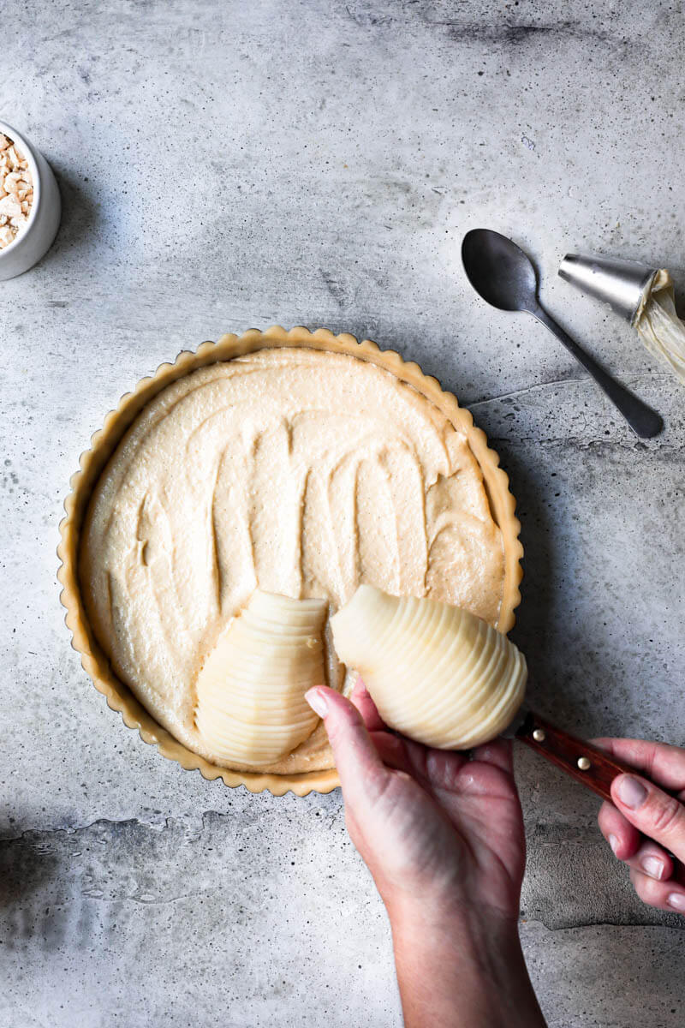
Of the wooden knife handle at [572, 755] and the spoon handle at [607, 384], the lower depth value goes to the wooden knife handle.
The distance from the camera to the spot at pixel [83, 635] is 567 millimetres.
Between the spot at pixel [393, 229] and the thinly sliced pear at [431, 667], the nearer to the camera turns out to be the thinly sliced pear at [431, 667].
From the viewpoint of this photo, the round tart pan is 589 millimetres away.
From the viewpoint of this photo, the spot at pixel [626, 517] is 642 millimetres away.
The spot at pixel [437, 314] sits 645 millimetres from the camera.
